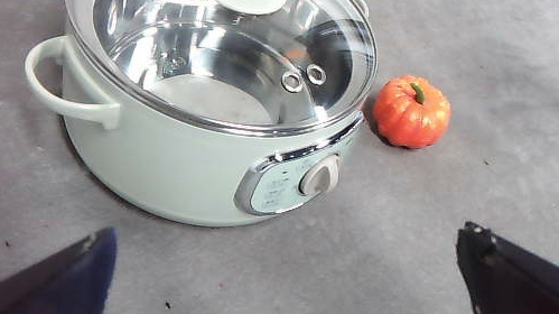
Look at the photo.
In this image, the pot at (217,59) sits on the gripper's left.
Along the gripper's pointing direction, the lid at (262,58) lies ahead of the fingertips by 395 mm.
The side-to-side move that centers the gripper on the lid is 27 mm left.
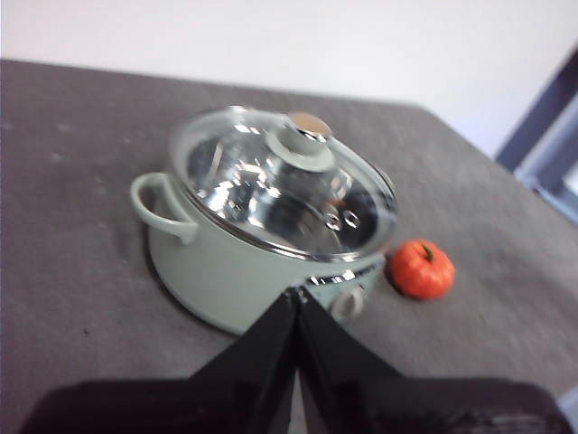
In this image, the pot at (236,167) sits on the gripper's left.
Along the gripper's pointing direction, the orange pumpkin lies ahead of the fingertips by 347 mm.
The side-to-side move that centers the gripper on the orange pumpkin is 160 mm right.
